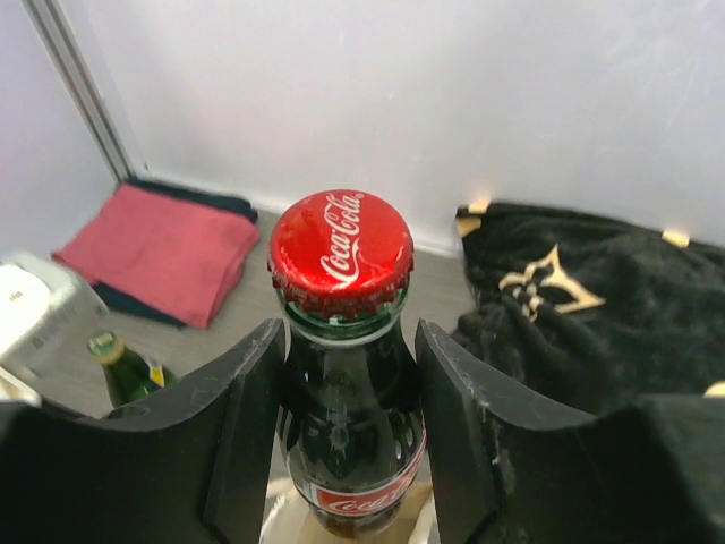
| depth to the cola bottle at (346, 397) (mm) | 125 |
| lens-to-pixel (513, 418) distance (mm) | 68 |
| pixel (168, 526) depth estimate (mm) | 64 |
